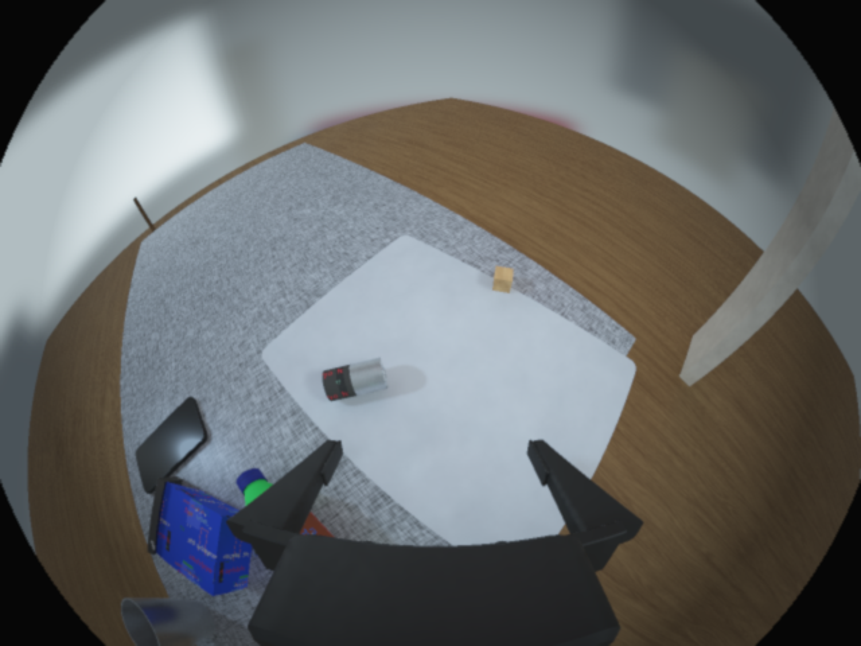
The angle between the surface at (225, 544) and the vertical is 1°.
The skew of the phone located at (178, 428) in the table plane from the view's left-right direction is 45°.
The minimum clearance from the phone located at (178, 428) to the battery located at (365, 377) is 17.9 centimetres.
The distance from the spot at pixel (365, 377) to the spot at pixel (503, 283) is 20.1 centimetres.
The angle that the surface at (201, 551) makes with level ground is 0°.
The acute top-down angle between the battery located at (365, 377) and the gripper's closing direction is 15°.
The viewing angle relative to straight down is 35°.
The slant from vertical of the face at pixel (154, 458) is 90°.
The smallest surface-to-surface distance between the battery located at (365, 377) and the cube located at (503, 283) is 16.7 centimetres.
